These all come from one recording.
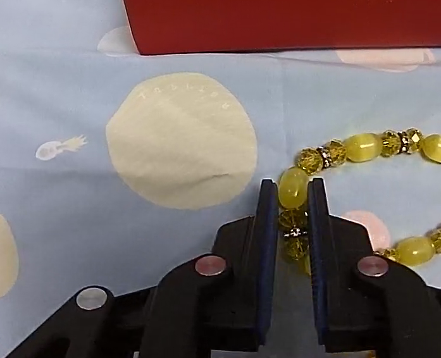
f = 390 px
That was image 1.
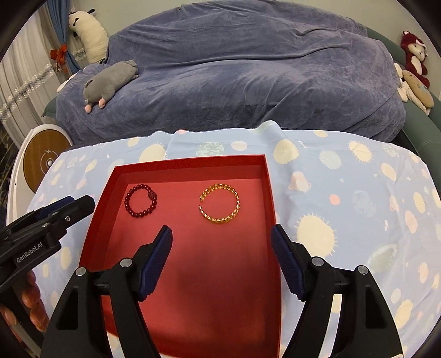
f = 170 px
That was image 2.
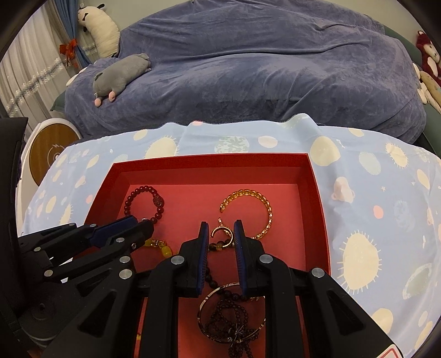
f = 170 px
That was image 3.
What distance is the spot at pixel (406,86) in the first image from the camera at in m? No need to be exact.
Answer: 0.14 m.
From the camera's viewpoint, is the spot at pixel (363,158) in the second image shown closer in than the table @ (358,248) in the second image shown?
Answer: No.
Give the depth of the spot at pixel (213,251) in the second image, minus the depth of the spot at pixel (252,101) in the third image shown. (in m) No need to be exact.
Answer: -0.41 m.
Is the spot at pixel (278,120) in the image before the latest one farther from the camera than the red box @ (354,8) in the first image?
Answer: Yes.
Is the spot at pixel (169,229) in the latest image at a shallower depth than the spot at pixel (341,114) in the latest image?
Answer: Yes.
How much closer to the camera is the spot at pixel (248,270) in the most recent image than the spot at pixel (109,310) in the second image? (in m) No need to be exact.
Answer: 0.08 m.
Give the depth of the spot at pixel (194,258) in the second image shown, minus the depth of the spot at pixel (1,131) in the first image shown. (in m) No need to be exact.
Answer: 0.06 m.
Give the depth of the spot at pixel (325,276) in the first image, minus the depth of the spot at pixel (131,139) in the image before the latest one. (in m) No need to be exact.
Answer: -0.29 m.
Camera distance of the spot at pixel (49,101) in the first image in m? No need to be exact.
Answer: 0.14 m.
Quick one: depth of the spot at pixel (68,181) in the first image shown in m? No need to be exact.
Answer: 0.13 m.
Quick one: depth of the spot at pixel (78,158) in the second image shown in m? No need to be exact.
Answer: 0.38 m.
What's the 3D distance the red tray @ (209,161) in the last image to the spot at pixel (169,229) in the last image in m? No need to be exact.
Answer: 0.09 m.
